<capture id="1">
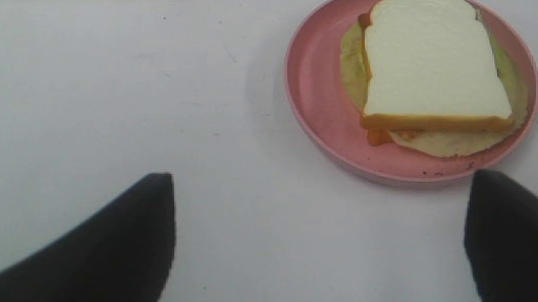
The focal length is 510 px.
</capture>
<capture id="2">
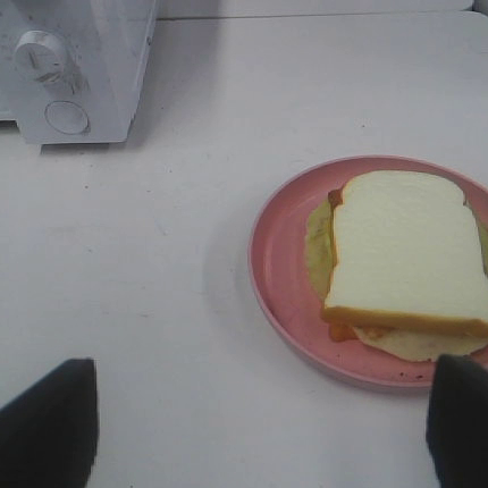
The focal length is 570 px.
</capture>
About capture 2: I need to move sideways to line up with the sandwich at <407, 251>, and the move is 10.3 cm to the right.
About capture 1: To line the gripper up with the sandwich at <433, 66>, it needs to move 9.3 cm to the right.
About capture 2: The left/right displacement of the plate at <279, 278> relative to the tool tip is 1.8 cm to the right.
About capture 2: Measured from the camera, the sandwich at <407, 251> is 38.5 cm away.
